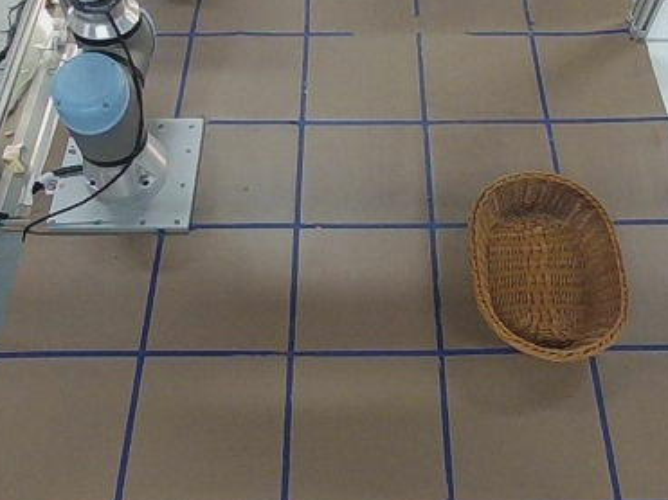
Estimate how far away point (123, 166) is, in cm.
112.9
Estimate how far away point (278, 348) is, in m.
1.069
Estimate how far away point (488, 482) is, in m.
0.963
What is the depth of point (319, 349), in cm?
107.0
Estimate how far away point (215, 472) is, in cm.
97.6
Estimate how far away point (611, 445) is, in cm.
98.5
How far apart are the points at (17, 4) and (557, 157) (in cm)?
215.4
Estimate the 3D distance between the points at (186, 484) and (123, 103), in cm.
59.2
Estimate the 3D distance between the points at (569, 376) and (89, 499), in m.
0.743
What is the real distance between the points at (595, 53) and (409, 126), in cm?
44.6
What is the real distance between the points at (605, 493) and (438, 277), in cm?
41.7
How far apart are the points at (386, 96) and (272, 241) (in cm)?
40.2
